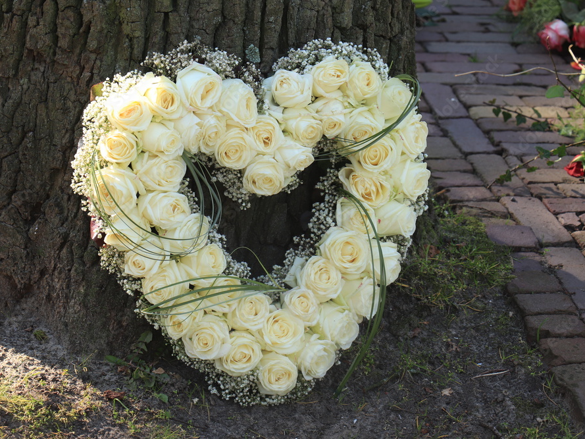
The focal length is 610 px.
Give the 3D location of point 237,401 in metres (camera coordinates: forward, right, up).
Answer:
(2.07, -0.18, -0.61)

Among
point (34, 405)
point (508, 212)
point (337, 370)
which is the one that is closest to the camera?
point (34, 405)

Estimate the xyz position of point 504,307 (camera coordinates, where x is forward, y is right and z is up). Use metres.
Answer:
(2.54, 0.87, -0.36)

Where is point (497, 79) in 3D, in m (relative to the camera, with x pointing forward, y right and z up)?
(4.55, 1.51, 1.03)

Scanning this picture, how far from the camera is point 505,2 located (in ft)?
19.5

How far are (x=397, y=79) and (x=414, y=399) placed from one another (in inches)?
44.5

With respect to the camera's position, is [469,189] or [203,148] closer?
[203,148]

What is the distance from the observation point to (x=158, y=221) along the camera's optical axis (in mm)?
1825

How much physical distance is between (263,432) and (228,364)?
10.0 inches

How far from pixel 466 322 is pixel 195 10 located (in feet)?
5.13

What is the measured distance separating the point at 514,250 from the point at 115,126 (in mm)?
1923

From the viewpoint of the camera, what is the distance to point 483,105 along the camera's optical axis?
4.17 m

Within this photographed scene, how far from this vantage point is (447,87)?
438 cm

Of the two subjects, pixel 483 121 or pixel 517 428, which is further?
pixel 483 121

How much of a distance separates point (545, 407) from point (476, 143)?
6.53ft

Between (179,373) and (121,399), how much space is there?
0.75 feet

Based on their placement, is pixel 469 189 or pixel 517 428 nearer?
pixel 517 428

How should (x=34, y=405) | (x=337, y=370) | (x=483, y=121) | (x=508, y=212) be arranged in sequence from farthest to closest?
1. (x=483, y=121)
2. (x=508, y=212)
3. (x=337, y=370)
4. (x=34, y=405)

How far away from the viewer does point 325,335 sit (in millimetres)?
2045

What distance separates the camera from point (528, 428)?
2055 millimetres

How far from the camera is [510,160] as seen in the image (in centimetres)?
360

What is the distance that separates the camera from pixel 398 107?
2.11 metres

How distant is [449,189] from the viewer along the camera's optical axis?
328 cm
